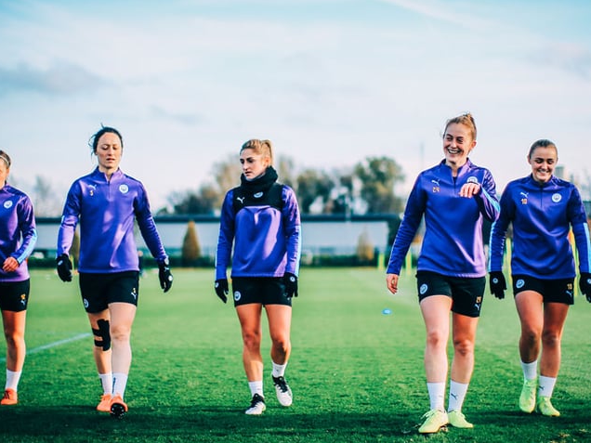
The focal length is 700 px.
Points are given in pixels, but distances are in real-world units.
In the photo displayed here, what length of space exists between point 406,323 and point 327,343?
318cm

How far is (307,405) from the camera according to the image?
6.26m

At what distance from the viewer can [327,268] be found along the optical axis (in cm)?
5209

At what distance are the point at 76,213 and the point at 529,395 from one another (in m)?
4.12

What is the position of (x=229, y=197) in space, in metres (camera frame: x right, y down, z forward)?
(-0.56, -0.21, 5.95)

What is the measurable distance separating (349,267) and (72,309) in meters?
36.9

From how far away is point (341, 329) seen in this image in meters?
12.6

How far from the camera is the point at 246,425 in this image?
553 cm

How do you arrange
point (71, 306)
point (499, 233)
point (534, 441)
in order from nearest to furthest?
point (534, 441) < point (499, 233) < point (71, 306)

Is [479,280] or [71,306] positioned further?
[71,306]

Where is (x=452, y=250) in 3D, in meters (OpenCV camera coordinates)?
(1.18, 0.22, 5.23)

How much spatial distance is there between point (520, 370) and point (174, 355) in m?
4.51

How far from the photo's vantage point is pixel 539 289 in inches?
226

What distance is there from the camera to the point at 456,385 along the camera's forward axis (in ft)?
17.5

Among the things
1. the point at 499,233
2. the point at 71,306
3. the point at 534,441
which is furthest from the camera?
the point at 71,306

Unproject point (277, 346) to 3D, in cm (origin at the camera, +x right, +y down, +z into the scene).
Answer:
(-16, 109, 613)

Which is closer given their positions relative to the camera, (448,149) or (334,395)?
(448,149)

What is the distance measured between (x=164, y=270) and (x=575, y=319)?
10.1 m

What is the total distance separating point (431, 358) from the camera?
5.19 metres

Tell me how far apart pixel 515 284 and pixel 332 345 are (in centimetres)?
489

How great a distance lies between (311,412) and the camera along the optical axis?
595 centimetres

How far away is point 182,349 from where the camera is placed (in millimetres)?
10137

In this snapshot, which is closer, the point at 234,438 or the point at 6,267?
the point at 234,438
